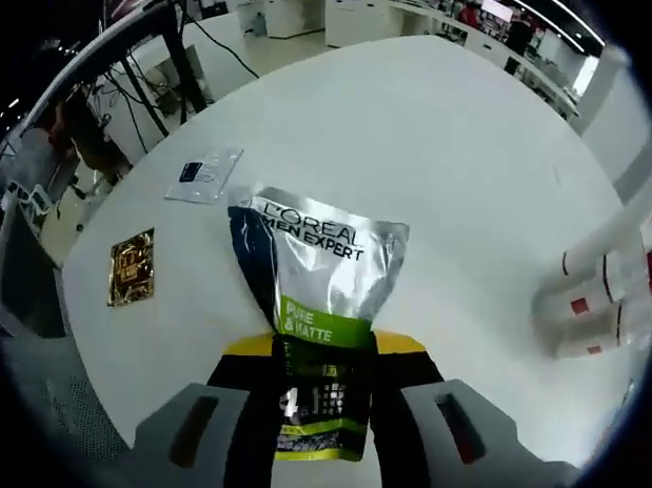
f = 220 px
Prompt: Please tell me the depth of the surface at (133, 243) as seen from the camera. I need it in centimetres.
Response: 14.5 cm

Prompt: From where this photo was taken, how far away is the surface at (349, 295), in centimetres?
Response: 11.6 cm

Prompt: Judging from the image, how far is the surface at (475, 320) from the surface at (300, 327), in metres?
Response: 0.118 m

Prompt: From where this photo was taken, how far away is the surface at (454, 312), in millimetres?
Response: 126 mm

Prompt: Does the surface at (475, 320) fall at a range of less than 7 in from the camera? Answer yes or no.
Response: yes

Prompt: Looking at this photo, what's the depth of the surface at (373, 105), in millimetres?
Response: 208 mm

